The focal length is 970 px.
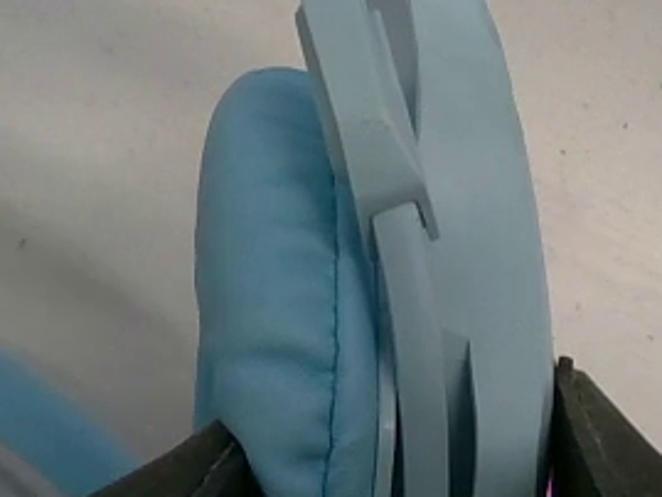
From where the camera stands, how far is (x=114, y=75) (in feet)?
0.985

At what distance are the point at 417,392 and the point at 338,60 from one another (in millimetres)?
37

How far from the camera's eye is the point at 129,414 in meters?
0.300

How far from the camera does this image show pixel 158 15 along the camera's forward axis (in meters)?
0.300

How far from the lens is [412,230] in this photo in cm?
10.6

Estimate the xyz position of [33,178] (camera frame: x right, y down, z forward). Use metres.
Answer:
(-0.087, -0.020, 0.300)

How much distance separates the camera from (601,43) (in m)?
0.301

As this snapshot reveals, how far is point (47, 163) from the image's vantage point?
0.985ft

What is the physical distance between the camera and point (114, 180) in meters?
0.300

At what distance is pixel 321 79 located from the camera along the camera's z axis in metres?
0.108

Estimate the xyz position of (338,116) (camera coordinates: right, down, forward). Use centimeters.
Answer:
(0.1, -1.4, 10.6)

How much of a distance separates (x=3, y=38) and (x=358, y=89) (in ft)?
0.727

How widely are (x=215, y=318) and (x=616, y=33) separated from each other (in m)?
0.228

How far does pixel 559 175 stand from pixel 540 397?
0.198 metres

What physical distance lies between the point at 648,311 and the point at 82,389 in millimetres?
177

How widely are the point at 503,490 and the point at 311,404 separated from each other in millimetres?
24

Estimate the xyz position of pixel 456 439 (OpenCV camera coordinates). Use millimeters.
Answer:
(14, 22, 109)

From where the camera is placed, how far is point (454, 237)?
4.38 inches
